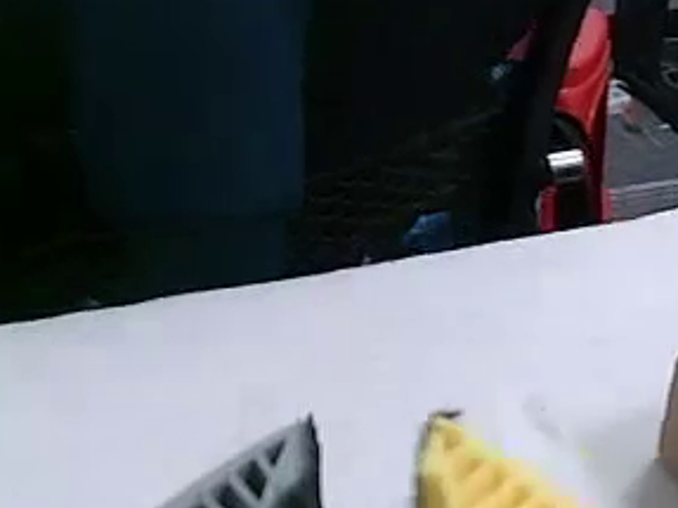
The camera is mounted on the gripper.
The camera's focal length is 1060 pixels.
what is distance of the point at (36, 339) to the camera 47.8 centimetres
Which is at less depth: the point at (388, 147) or the point at (657, 372)? the point at (657, 372)
depth from camera for the point at (100, 490) 40.5 centimetres
Please tell me the depth of the point at (353, 279) as seen from the camera. 51.1 centimetres
The point at (494, 235) is how far from the camera? 89.5 centimetres
